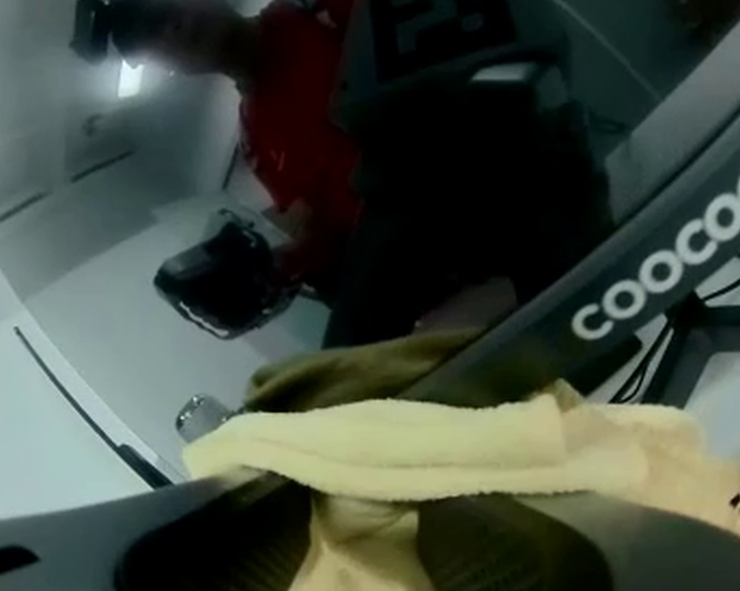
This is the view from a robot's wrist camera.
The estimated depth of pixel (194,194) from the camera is 3.77m.
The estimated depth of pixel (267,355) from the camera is 2.64m.
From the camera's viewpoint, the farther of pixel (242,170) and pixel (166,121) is pixel (242,170).
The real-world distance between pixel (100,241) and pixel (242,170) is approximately 1.83m.
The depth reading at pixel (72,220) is 2.42m.
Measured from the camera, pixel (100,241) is 2.46m away.
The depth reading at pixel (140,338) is 2.11m.
